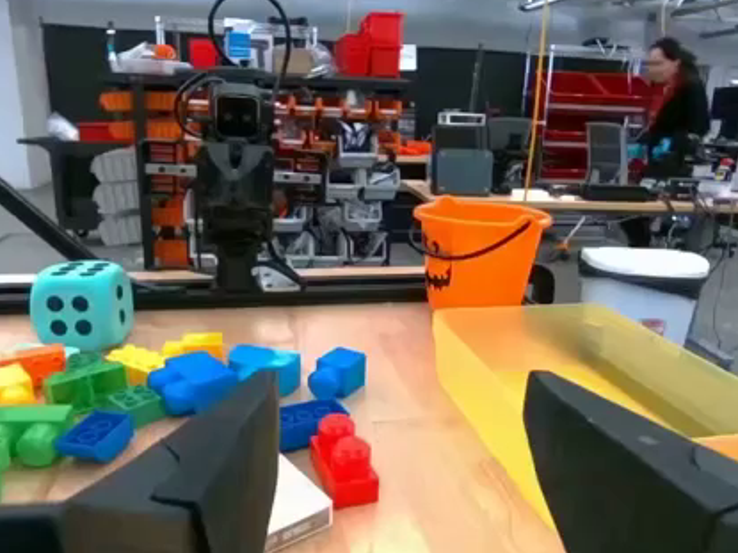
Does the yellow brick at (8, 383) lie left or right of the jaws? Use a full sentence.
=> In this image, the yellow brick at (8, 383) sits on the gripper's left.
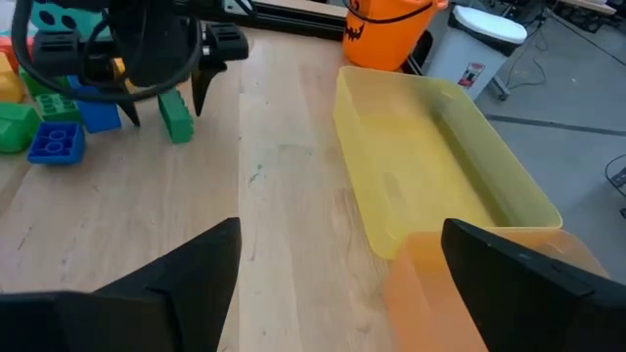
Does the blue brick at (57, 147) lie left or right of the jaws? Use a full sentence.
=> In this image, the blue brick at (57, 147) sits on the gripper's left.
